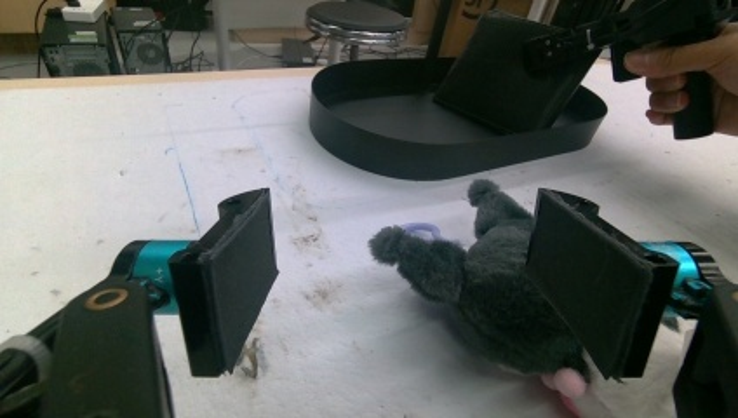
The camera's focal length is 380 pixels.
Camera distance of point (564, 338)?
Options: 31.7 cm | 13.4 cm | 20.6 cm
13.4 cm
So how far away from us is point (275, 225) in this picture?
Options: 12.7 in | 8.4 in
8.4 in
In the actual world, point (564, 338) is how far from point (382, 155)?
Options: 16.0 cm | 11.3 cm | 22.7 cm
16.0 cm
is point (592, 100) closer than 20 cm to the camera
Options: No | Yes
No
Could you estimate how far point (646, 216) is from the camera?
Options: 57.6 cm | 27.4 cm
27.4 cm
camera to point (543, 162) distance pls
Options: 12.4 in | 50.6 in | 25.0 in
12.4 in
